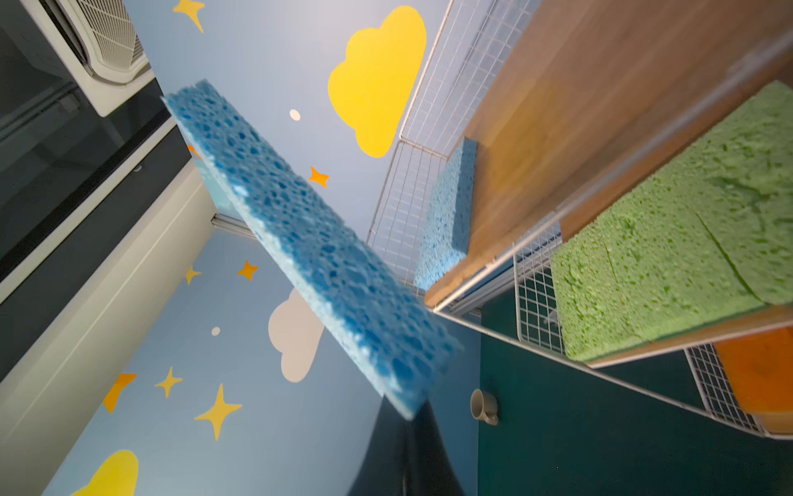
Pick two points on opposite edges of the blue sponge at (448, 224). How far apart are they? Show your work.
Real span ≈ 12.4 cm
Opposite edges: (438, 280), (465, 138)
Span in pixels = sqrt((465 - 438)^2 + (280 - 138)^2) = 145 px
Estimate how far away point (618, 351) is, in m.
0.24
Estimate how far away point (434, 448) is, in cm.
6.4
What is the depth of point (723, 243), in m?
0.18
